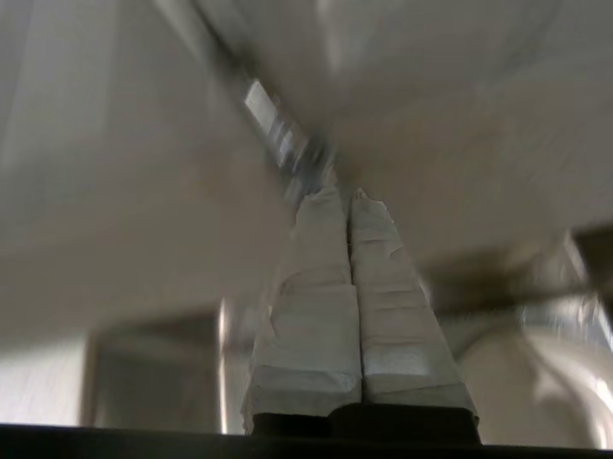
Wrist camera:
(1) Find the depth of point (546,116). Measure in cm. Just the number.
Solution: 29.7
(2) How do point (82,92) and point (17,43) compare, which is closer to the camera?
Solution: point (17,43)
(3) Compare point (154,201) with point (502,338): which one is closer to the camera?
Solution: point (154,201)
